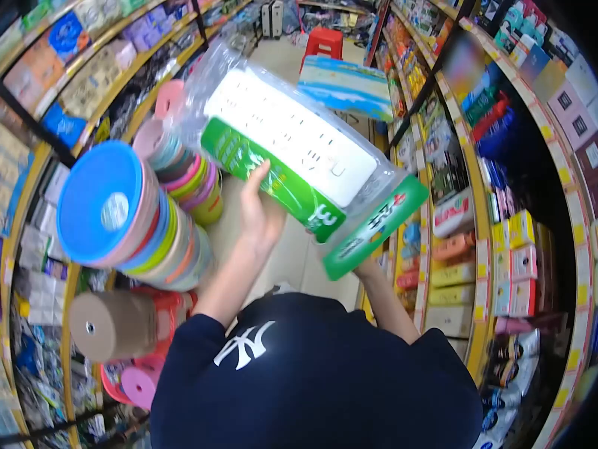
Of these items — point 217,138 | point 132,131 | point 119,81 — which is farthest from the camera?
point 132,131

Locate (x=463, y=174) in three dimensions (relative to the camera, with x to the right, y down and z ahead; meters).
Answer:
(0.580, -0.173, 0.637)

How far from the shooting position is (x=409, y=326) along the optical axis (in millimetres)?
361

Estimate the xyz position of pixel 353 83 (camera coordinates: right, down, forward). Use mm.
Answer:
(378, -917, 1263)

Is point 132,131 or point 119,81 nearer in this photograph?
point 119,81

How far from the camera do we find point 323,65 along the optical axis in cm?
129.4

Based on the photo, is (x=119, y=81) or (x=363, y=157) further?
(x=119, y=81)

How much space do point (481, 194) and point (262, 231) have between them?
0.546 meters

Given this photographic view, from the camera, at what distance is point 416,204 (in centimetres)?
24.8

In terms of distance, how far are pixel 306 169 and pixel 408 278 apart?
0.752 m

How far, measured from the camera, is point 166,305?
90.6cm

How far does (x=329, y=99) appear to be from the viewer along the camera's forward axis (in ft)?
3.926

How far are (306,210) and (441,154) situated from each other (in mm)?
691

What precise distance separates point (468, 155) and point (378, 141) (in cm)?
117.2

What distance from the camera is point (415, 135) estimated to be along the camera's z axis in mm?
845

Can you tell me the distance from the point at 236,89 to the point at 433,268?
0.703m

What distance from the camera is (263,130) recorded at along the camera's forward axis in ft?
0.855

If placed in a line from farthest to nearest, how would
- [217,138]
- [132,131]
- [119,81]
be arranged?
[132,131]
[119,81]
[217,138]

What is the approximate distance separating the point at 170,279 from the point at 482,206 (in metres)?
1.039

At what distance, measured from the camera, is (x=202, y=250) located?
969 millimetres

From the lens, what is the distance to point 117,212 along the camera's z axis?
0.533m

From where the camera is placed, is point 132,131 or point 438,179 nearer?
point 438,179

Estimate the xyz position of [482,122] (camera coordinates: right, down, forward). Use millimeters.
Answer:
(537, -290, 447)
